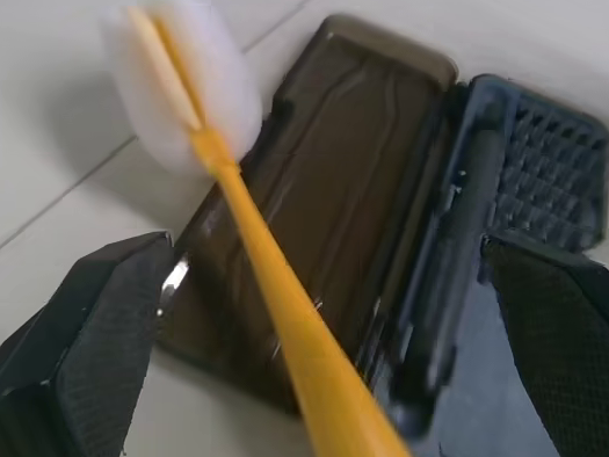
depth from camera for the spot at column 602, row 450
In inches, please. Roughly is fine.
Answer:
roughly 3 inches
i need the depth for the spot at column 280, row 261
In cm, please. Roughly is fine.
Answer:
roughly 16 centimetres
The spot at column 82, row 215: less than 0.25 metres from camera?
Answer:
yep
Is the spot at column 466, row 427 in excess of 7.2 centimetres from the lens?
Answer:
yep
